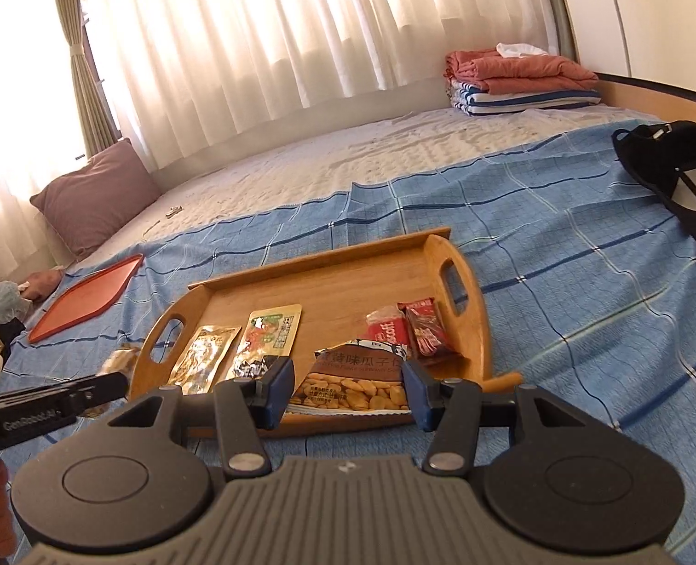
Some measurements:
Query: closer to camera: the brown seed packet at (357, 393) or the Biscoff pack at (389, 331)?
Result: the brown seed packet
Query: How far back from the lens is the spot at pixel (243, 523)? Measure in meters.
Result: 0.041 m
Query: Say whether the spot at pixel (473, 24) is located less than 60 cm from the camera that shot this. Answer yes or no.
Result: no
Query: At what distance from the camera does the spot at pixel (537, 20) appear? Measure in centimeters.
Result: 106.3 cm
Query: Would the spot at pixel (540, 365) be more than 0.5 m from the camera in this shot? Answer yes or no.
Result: no
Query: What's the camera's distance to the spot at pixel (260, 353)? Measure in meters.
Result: 0.328 m
